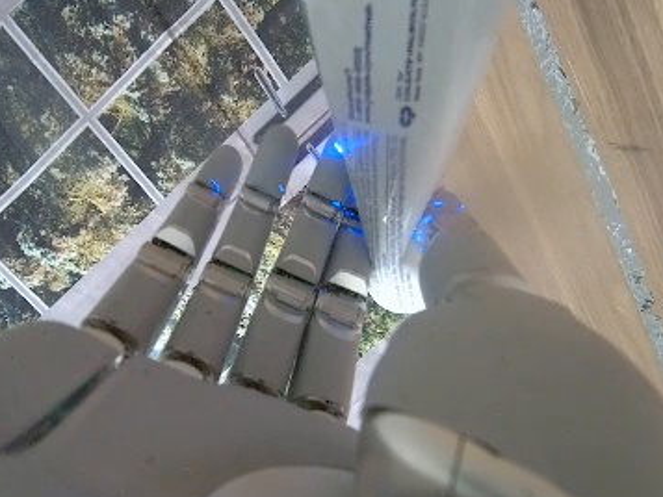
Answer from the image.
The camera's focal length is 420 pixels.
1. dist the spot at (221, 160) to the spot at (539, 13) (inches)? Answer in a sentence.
It's about 9.3 inches.
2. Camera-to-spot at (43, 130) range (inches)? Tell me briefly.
About 17.9 inches from the camera.
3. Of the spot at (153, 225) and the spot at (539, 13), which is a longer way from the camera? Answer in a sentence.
The spot at (153, 225) is farther.
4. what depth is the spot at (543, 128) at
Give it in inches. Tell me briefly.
Maybe 13.4 inches.
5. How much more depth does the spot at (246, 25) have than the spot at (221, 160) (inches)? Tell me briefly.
Roughly 13.5 inches.
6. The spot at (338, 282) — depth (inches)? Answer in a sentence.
I'd say 5.2 inches.
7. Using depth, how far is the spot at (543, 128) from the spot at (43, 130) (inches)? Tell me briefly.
Somewhere around 19.7 inches.
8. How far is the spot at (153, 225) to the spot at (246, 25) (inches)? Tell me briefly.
Estimated: 9.5 inches.
